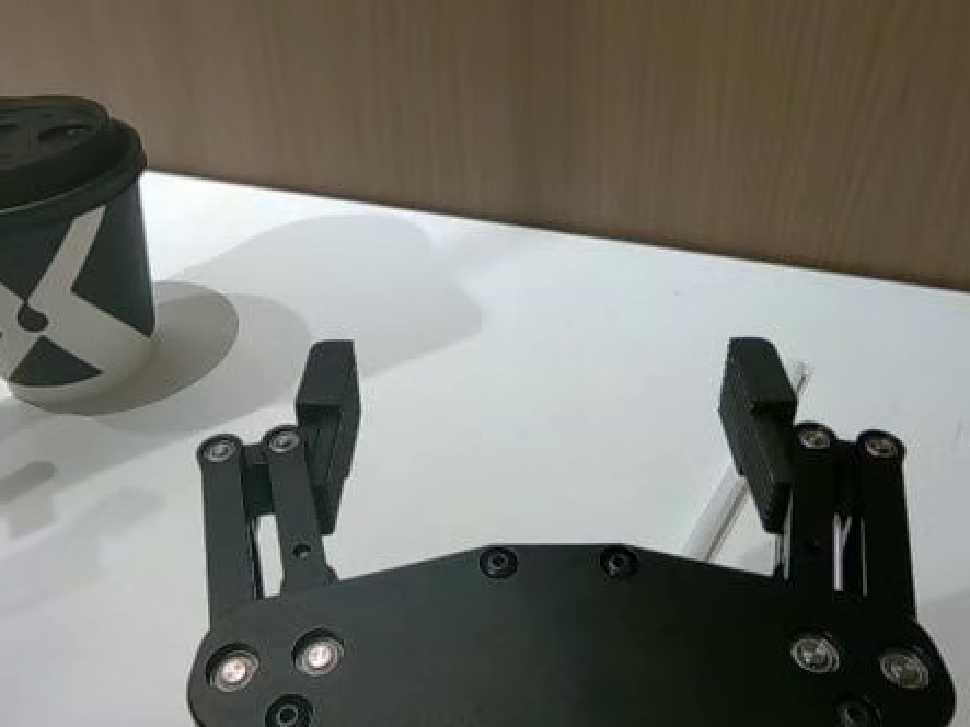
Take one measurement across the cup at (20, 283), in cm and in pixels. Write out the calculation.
True size ≈ 12.1 cm
Endpoints: (8, 99), (28, 402)
Size in pixels = √((28 − 8)² + (402 − 99)²) = 304 px
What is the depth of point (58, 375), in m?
0.339
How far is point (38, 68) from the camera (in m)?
0.517
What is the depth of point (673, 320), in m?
0.387
